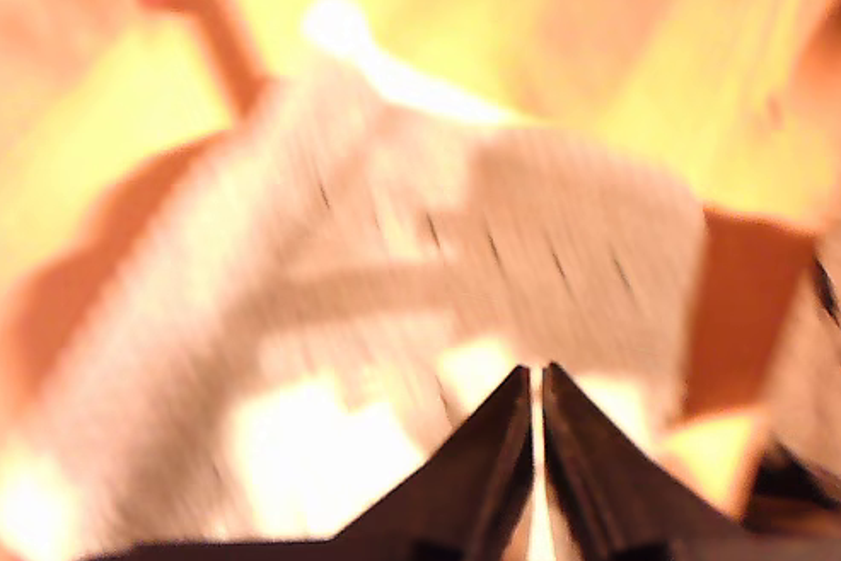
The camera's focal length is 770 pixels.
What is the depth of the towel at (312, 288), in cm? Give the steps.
True size: about 20.5 cm
Endpoints: (64, 355), (686, 188)
Size in pixels = sqrt((686 - 64)^2 + (355 - 188)^2) = 644 px
Distance from the camera = focal length * true size / size in pixels = 770 * 20.5 / 644 = 24.5 cm
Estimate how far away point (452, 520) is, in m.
0.083
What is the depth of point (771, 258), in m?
0.274
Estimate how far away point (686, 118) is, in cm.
29.4
